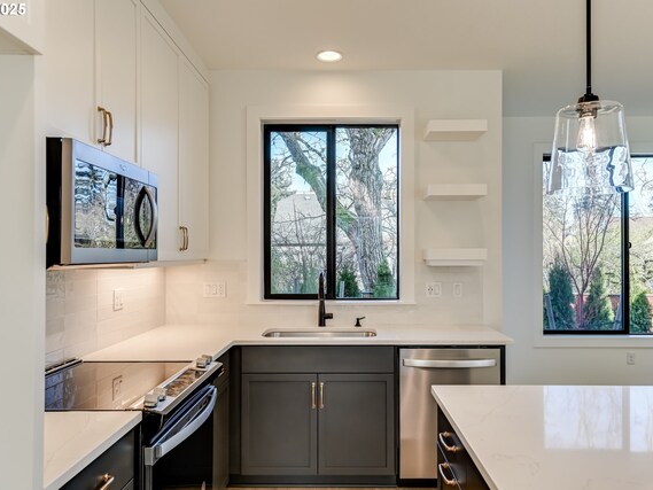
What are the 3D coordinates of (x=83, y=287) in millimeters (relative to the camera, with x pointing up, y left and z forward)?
(-197, 1126, 2076)

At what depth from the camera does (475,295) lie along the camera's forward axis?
2964 mm

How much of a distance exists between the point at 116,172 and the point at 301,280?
6.02 ft

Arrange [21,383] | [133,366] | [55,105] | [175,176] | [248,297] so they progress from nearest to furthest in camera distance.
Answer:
[21,383] → [55,105] → [133,366] → [175,176] → [248,297]

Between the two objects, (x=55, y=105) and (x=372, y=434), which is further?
(x=372, y=434)

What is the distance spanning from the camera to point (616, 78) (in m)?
2.97

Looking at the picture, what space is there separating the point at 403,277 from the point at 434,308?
0.99 feet

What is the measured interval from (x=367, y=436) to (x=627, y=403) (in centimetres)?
145

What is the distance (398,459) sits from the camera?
2.49 metres

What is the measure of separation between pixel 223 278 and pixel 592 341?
3.17 metres

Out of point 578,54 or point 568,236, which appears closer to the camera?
point 578,54

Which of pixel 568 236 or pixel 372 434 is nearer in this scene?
pixel 372 434

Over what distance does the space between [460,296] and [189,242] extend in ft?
5.89

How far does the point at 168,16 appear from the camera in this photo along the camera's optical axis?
7.54 ft

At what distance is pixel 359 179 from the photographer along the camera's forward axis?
3160 millimetres

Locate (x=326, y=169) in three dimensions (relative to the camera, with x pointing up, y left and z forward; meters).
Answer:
(0.54, 0.00, 3.16)

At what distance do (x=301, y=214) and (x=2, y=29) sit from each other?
2.45 metres

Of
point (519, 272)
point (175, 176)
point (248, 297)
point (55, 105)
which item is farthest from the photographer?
point (519, 272)

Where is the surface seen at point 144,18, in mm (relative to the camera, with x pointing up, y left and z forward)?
(1034, 833, 2038)

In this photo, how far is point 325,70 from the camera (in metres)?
3.00

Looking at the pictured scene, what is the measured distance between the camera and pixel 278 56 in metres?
2.80

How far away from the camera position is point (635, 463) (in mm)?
988

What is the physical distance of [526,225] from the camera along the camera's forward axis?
3788mm
